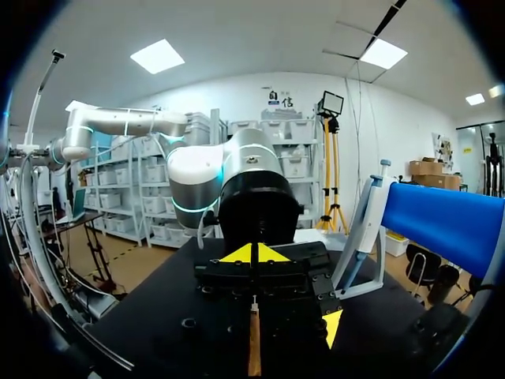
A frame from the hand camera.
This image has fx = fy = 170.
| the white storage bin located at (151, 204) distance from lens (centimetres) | 192.8 |
